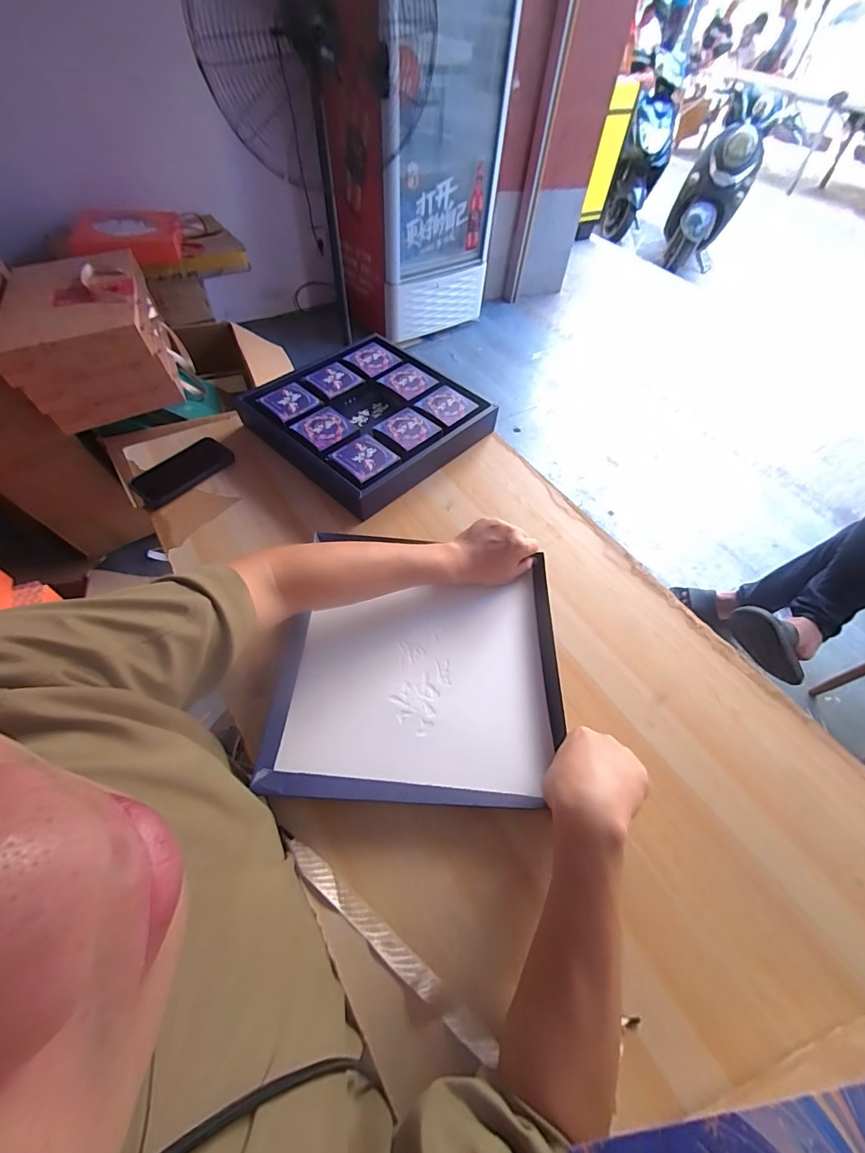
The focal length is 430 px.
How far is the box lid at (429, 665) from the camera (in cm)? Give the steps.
Edge pixels: (265, 727), (567, 727)
Physical size ≈ 39.8 cm
Size in the image = 567 - 265 = 302 px
Distance from the camera = focal length * physical size / size in the image = 430 * 39.8 / 302 = 56.7 cm
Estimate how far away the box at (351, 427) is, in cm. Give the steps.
Edge pixels: (237, 402), (496, 419)
Physical size ≈ 49.3 cm
Size in the image = sqrt((496 - 237)^2 + (419 - 402)^2) = 260 px
Distance from the camera = focal length * physical size / size in the image = 430 * 49.3 / 260 = 81.5 cm
